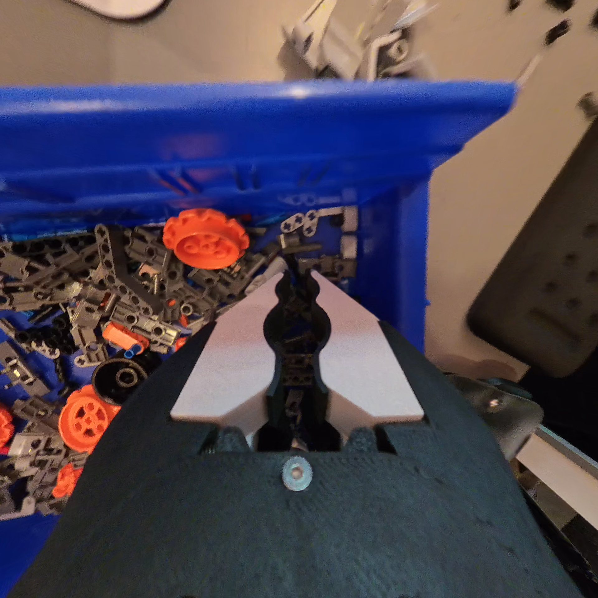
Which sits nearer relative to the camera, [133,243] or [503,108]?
[503,108]

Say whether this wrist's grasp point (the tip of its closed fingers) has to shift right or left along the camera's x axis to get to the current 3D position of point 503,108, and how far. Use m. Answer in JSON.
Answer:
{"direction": "right", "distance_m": 0.046}

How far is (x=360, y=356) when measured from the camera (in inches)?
3.13

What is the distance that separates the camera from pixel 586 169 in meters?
0.162

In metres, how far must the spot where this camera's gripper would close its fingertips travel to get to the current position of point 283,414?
0.097

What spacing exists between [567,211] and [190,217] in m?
0.231

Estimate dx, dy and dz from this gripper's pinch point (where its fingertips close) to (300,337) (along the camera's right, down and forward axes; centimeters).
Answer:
(0.1, 4.0, 1.0)

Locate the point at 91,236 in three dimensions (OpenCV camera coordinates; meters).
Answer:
(-0.107, -0.032, 0.130)

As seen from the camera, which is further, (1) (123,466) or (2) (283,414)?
(2) (283,414)

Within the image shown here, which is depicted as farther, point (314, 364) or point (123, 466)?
point (314, 364)

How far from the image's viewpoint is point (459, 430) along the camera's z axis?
0.198 ft

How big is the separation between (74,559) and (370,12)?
0.217 metres

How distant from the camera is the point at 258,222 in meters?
0.146

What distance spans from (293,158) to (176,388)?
0.073 m

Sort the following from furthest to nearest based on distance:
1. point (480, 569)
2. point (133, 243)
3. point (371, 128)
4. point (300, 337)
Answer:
point (300, 337)
point (133, 243)
point (371, 128)
point (480, 569)

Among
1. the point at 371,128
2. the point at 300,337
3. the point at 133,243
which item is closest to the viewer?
the point at 371,128

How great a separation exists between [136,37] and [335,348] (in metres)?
0.180

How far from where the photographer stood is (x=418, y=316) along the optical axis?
4.93 inches

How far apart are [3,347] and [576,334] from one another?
373 millimetres

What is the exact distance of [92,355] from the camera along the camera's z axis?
0.150 metres

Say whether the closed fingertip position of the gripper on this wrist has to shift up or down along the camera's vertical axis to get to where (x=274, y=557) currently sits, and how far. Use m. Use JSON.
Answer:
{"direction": "down", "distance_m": 0.056}

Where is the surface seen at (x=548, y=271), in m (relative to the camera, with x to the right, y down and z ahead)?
(0.168, -0.019, 0.169)

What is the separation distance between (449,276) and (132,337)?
0.684ft

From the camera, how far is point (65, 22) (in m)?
0.121

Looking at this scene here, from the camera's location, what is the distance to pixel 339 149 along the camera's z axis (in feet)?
0.226

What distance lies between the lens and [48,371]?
0.154m

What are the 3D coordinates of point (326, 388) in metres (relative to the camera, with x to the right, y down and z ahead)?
(0.008, 0.025, 0.070)
